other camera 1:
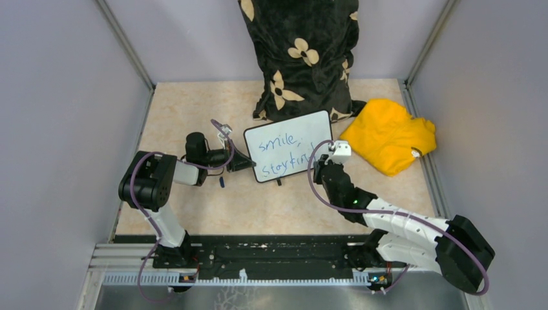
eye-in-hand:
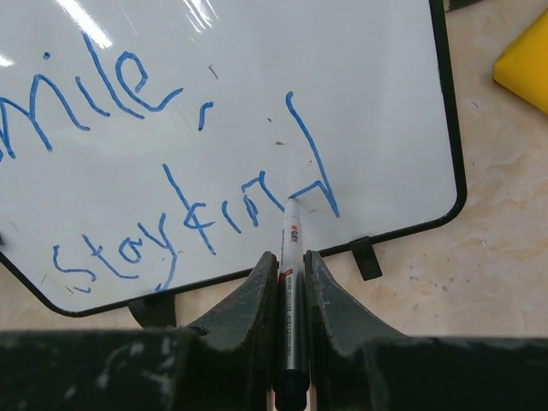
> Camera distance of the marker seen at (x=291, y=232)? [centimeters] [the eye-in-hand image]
16.4 centimetres.
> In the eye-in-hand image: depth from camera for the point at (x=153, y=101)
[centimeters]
19.4 centimetres.
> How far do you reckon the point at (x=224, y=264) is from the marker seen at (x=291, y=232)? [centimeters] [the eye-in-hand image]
9.7 centimetres.
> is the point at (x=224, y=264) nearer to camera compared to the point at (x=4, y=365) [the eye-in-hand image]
No.
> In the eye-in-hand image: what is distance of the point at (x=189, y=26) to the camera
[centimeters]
17.3 centimetres.
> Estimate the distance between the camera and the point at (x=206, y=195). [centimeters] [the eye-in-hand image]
22.1 centimetres.
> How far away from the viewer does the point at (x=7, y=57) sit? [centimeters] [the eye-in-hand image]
18.8 centimetres.
